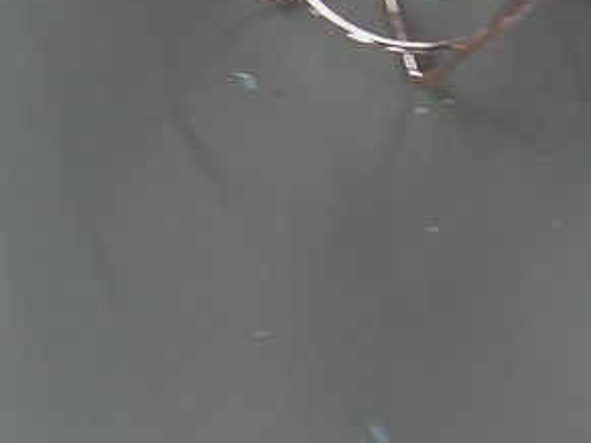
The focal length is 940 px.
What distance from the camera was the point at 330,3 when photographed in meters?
0.34

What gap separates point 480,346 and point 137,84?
0.490 feet

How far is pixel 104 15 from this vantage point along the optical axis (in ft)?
1.08

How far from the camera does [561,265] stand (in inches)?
13.30

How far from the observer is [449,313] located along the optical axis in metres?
0.33

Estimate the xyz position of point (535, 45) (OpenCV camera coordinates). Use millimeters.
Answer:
(84, -62, 342)

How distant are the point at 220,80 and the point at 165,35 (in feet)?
0.08

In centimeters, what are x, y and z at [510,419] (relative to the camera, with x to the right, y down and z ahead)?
(7.2, 6.7, 33.3)

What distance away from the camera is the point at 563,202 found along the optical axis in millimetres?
339

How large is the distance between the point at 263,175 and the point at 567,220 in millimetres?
106

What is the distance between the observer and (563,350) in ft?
1.10

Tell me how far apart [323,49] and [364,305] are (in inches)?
3.58

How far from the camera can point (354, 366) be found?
33.0 cm

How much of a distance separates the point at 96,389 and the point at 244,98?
0.11m

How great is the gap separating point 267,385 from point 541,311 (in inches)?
3.82

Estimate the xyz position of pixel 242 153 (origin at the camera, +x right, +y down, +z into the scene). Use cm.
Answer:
(-1.9, -2.4, 33.1)

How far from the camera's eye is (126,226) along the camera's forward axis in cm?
32.6

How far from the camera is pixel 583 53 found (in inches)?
13.52

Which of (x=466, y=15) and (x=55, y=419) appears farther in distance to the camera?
(x=466, y=15)
